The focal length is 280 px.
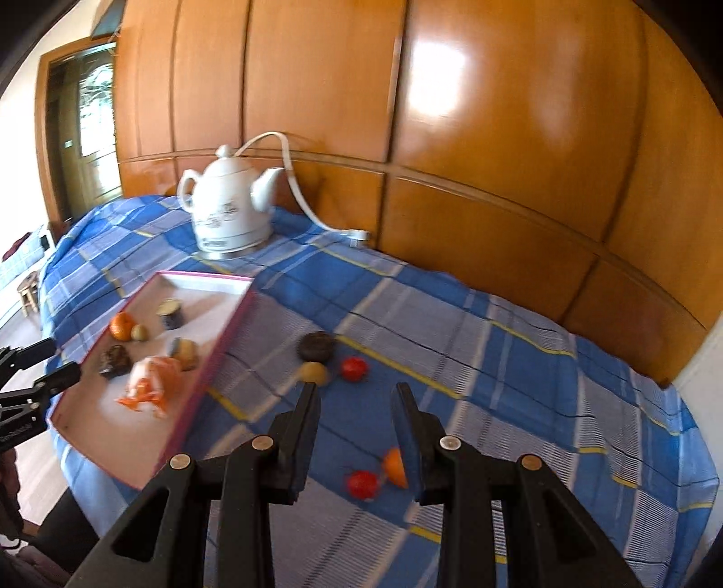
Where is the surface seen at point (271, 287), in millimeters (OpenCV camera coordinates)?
(-123, -42, 392)

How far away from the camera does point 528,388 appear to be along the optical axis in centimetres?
30.0

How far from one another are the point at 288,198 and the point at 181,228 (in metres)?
0.26

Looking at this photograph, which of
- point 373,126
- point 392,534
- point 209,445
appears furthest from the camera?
point 373,126

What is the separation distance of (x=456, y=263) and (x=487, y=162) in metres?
0.19

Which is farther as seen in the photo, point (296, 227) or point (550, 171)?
point (296, 227)

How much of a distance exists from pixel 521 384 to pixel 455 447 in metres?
0.30

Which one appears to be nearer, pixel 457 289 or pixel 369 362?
pixel 369 362

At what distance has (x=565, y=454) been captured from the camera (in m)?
0.23

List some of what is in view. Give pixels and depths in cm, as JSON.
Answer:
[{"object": "orange", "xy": [393, 466], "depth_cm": 20.8}, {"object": "kettle", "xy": [228, 206], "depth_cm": 39.9}]

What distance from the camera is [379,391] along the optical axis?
0.29m

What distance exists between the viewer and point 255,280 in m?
0.40

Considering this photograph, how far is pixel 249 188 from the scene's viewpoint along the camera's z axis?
0.41 metres

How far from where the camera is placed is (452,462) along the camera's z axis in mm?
69

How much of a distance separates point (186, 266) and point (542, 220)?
61.0 cm

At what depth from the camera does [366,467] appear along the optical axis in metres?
0.23

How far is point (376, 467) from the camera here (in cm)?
22.8

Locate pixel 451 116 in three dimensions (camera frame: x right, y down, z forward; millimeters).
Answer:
(145, -304, 325)
